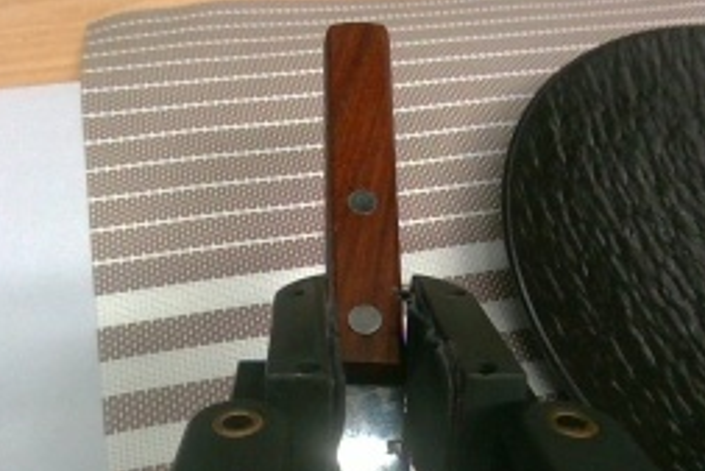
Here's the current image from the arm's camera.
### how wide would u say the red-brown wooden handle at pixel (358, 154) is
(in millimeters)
13 mm

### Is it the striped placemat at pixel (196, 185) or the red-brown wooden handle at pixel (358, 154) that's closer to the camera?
The red-brown wooden handle

